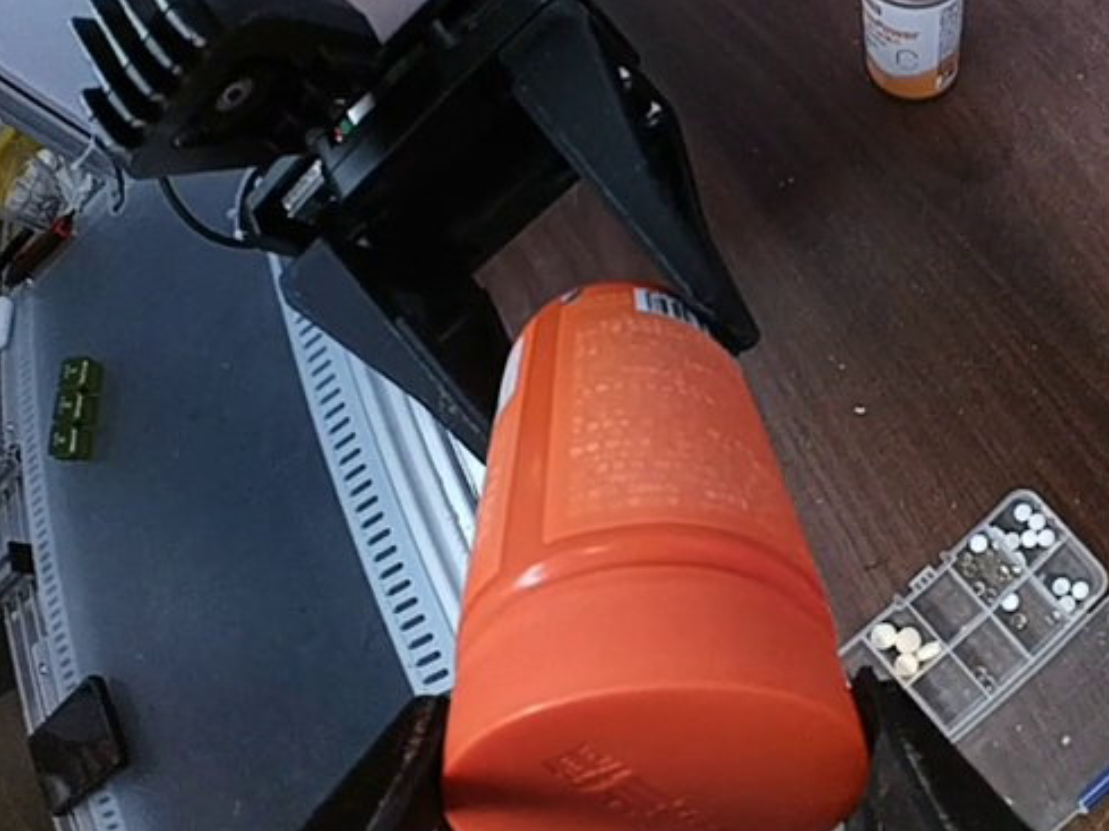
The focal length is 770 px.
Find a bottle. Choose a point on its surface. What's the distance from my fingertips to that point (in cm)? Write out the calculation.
Where the fingertips would meet: at (654, 729), depth ≈ 9.2 cm
Bottle: at (655, 709), depth ≈ 6.8 cm
Forward = object depth - fingertip depth = 6.8 - 9.2 = -2.4 cm
Right of the fingertips ≈ 0.0 cm
Down from the fingertips ≈ -1.7 cm
Total distance = √(forward² + right² + down²) = √((-2.4)² + 0.0² + (-1.7)²) = 2.9 cm
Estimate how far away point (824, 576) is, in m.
0.343
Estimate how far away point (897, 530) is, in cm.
33.9
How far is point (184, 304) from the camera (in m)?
0.536
